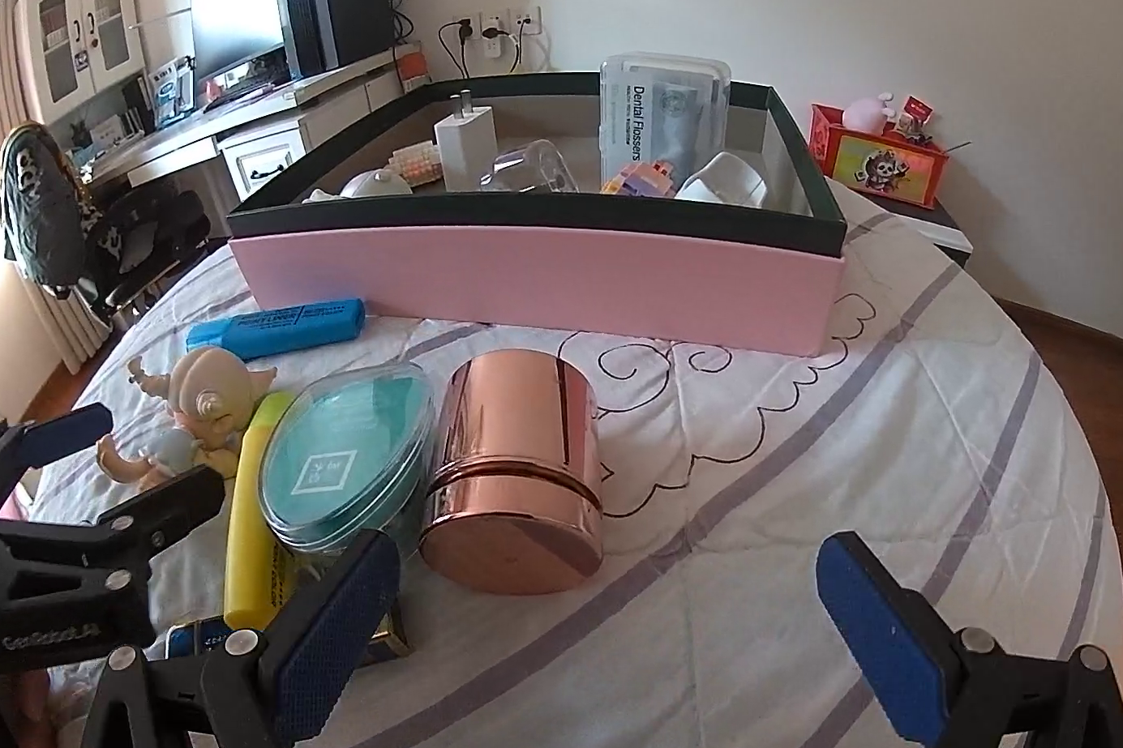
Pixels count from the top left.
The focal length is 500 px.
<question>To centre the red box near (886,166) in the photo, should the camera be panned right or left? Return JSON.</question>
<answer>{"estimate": "right"}</answer>
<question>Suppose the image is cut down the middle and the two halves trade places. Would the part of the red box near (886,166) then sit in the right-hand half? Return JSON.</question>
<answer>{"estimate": "no"}</answer>
